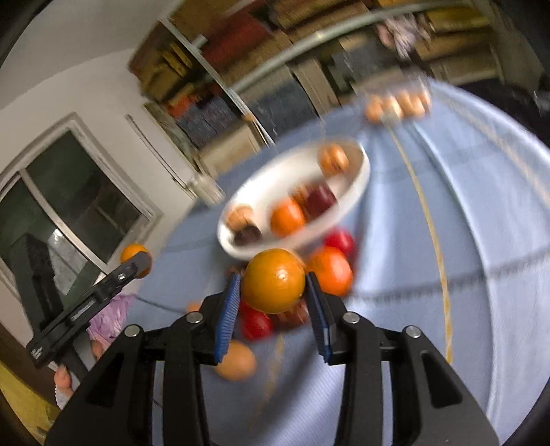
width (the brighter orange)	35 mm.
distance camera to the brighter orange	107 mm.
